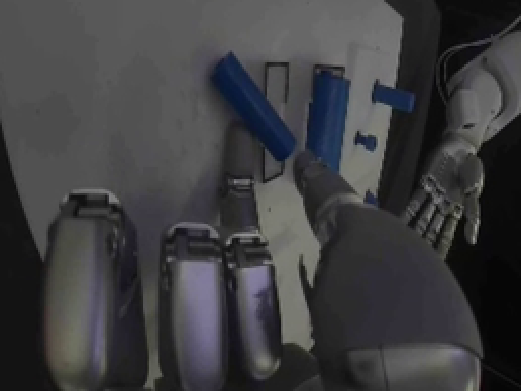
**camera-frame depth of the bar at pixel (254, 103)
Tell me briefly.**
12.1 cm from the camera.

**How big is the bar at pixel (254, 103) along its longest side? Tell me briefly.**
Best guess, 5.8 cm.

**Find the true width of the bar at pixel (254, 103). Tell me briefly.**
1.7 cm, roughly.

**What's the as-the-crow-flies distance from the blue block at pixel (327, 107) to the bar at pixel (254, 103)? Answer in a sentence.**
It's about 5.7 cm.

